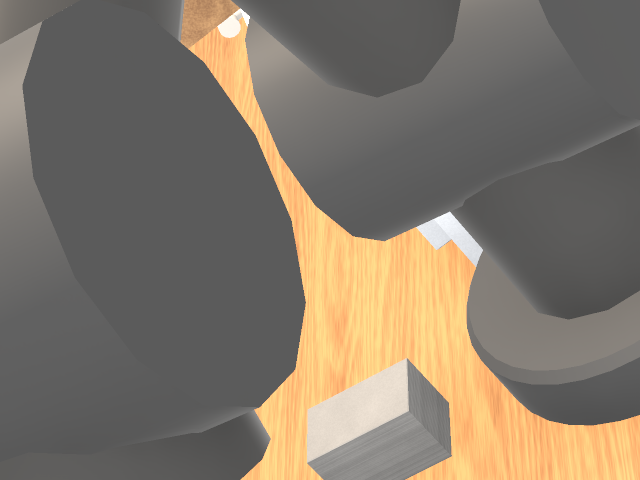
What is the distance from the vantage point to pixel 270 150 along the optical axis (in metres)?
1.25

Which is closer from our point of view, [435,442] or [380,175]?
[380,175]

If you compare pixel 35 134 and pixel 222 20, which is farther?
pixel 222 20

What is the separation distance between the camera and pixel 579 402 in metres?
0.93

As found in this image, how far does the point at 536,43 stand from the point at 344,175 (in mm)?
94

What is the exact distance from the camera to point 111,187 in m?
0.56

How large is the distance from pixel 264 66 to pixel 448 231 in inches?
7.11

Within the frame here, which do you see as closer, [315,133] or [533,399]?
[315,133]

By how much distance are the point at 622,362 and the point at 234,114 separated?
32.9cm

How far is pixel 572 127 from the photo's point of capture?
859 mm

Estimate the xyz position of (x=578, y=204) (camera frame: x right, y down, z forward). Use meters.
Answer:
(0.098, -0.013, 0.900)

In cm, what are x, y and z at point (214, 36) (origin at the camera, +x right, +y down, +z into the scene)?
(-6.1, -11.8, 137.9)

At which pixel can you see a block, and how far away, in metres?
(380, 428), 0.978 metres

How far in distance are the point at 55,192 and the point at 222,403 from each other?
6.7 cm

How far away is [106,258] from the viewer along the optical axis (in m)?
0.55

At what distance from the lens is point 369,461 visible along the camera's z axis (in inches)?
38.97

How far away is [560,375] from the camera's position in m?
0.93

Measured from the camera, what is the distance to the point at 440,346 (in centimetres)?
104.4
